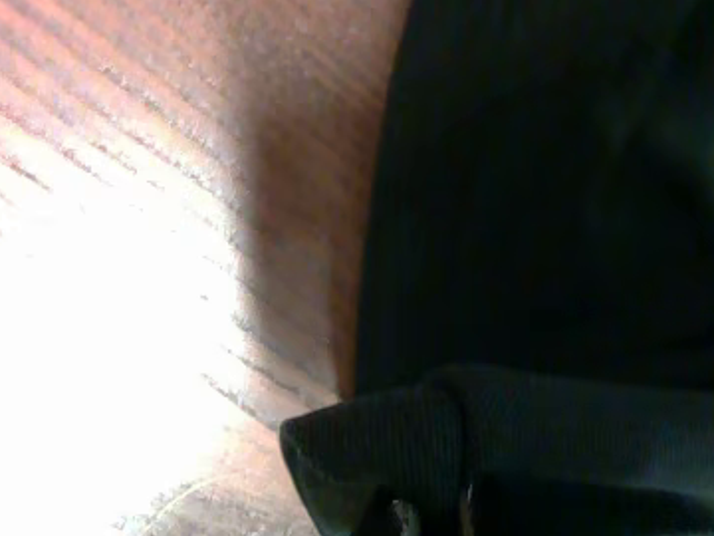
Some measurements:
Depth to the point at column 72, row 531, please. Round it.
15 cm.
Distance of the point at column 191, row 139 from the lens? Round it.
14 cm.
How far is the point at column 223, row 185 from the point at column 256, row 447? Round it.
6 cm.
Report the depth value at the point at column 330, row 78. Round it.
14 cm.
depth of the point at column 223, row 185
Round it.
14 cm.
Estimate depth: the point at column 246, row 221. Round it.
14 cm.
